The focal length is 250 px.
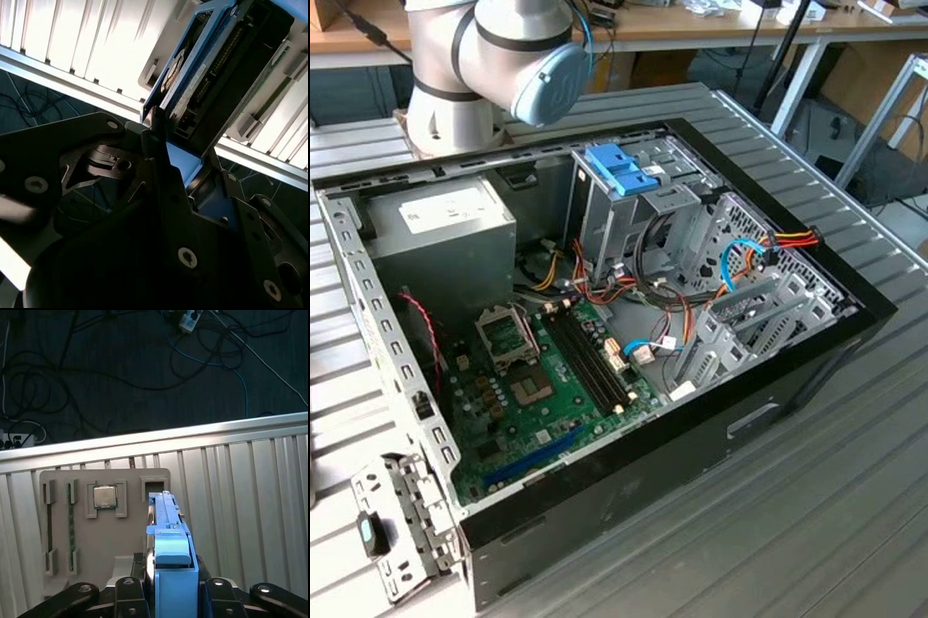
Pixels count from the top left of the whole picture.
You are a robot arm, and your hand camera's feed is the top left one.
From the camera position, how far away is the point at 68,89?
0.414 meters

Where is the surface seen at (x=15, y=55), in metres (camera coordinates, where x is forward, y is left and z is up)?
(0.392, 0.215, 0.153)

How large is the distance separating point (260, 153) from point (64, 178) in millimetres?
417

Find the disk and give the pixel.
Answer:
(227, 65)

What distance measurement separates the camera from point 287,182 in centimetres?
47.3

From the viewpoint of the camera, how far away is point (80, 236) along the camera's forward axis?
0.066m

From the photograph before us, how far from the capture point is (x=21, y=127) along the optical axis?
1416 millimetres

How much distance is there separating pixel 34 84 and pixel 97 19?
108.7cm

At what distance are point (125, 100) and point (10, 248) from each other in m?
0.372

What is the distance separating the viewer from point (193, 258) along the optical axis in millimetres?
69

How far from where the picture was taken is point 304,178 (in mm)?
471

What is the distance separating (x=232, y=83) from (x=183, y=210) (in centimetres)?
7.3

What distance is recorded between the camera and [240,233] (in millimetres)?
87

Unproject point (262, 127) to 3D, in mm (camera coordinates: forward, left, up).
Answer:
(425, -182, 44)

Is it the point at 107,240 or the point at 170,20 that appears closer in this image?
the point at 107,240

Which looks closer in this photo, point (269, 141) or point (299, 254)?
point (299, 254)

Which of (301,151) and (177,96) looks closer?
(177,96)

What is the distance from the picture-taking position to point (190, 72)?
14.6 centimetres
